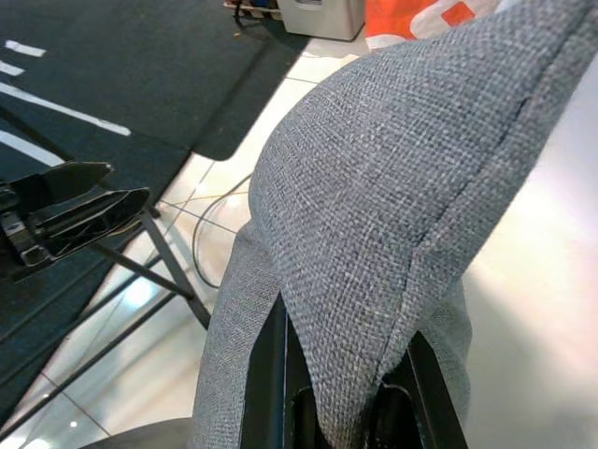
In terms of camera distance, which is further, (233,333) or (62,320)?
(62,320)

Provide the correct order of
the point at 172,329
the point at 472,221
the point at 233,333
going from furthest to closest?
the point at 172,329
the point at 233,333
the point at 472,221

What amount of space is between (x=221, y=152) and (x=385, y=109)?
1052mm

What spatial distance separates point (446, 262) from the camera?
6.1 centimetres

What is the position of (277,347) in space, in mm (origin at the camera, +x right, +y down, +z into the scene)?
(-4, 22, 67)

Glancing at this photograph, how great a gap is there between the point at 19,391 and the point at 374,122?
1225 mm

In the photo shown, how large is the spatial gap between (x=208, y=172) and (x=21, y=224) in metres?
0.839

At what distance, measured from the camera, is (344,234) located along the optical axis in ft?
0.212

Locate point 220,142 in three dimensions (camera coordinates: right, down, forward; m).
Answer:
(-0.229, -0.231, 1.097)

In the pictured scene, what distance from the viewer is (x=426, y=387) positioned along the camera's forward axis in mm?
63

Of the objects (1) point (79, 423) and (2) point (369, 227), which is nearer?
(2) point (369, 227)

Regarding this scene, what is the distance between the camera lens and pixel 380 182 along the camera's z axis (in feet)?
0.210

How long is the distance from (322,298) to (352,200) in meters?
0.018

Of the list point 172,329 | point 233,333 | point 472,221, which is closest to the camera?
point 472,221

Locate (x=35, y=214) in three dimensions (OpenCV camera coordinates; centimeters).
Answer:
(-17.8, -0.5, 25.2)

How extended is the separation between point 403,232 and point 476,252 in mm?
13

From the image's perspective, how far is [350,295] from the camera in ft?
0.203

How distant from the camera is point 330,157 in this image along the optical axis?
0.072 metres

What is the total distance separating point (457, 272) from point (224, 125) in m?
1.128

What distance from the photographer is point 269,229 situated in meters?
0.081

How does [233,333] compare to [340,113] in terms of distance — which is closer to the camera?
[340,113]

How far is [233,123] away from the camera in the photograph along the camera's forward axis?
3.647 ft

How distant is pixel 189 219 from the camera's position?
3.347 ft
